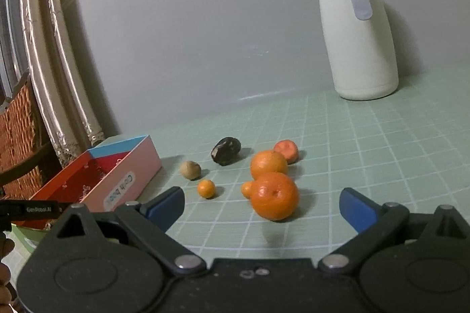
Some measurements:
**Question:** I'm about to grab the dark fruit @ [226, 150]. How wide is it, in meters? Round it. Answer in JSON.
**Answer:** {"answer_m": 0.03}

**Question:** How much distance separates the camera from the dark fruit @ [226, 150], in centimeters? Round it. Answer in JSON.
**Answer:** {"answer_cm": 33}

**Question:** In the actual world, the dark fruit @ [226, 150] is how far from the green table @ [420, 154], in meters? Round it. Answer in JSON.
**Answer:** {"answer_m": 0.24}

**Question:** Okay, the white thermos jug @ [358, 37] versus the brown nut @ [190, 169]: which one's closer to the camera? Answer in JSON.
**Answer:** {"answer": "brown nut"}

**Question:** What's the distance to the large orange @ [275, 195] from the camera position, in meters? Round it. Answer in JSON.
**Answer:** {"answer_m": 0.20}

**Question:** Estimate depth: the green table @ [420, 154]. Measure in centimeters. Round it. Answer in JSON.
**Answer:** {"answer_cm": 23}

